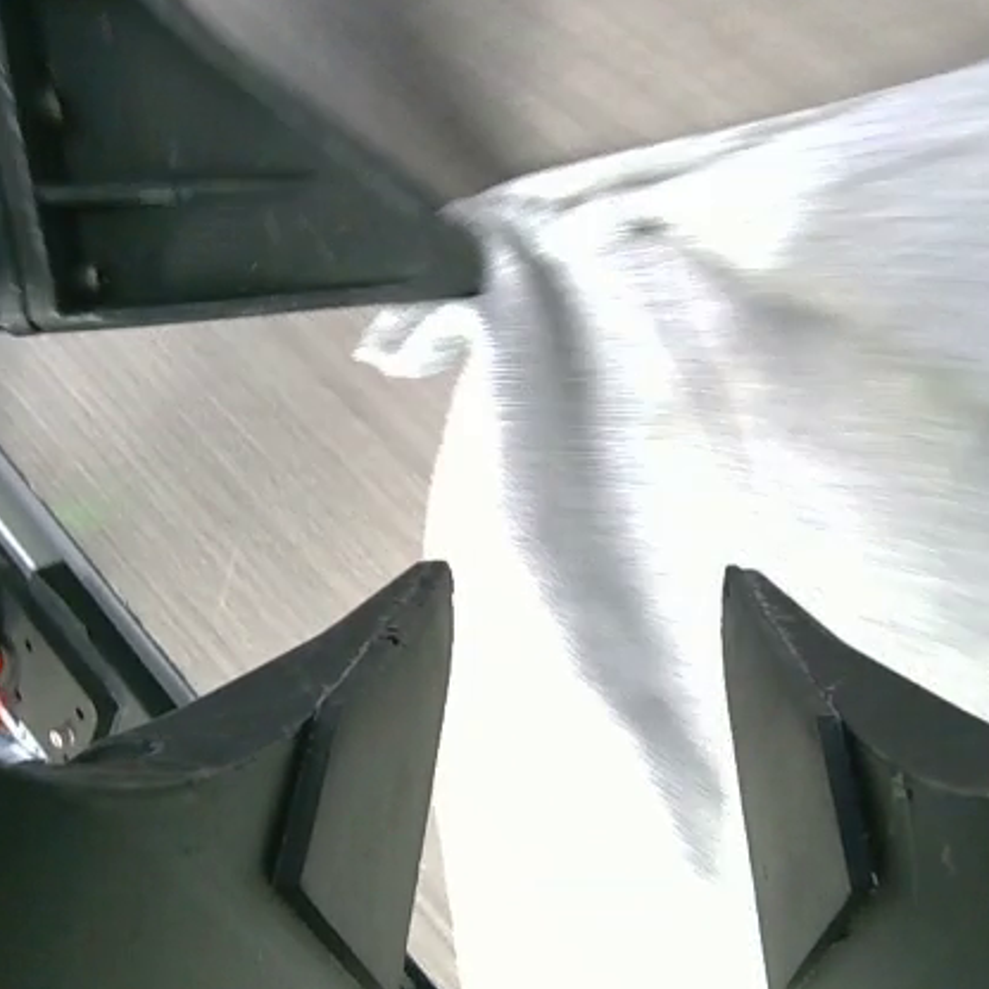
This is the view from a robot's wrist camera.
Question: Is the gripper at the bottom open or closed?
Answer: The gripper is open.

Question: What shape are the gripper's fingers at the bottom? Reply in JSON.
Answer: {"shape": "tapered wedge"}

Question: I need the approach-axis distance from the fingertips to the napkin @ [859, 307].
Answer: 5.2 centimetres

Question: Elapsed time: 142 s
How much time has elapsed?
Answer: 142 seconds have elapsed.

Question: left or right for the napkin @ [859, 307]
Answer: right

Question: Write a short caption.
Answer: Black gripper jaws are held over a piece of white cloth on a light wood-grain surface.

